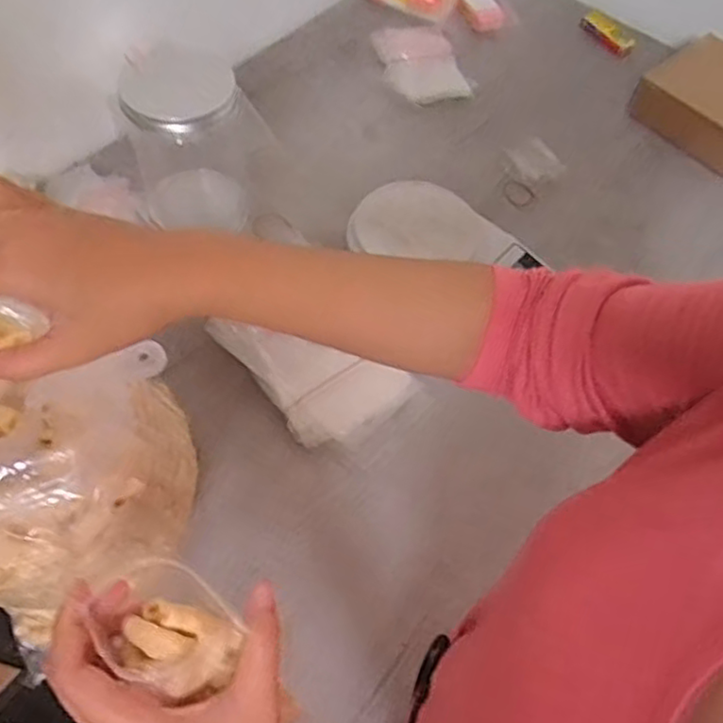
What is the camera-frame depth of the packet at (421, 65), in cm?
91.0
